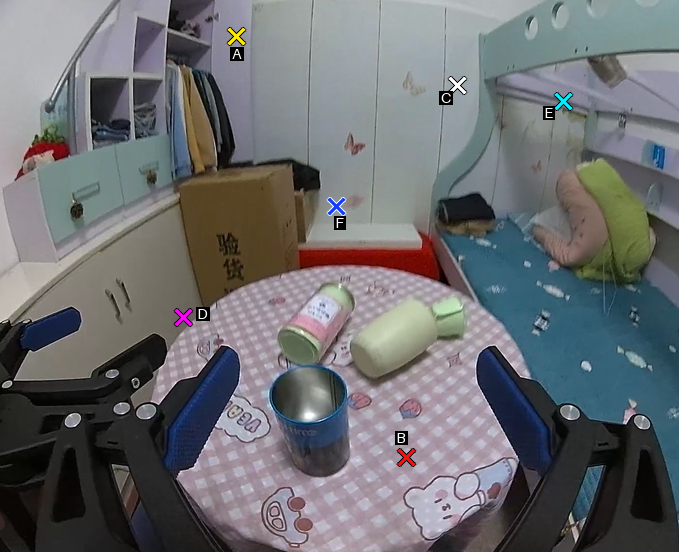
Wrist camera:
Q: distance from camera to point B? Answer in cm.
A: 29
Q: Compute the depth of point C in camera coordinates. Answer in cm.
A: 146
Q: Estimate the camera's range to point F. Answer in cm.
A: 191
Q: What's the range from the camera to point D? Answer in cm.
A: 127
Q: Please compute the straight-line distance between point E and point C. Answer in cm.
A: 81
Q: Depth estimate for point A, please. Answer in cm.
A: 132
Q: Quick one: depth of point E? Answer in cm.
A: 135
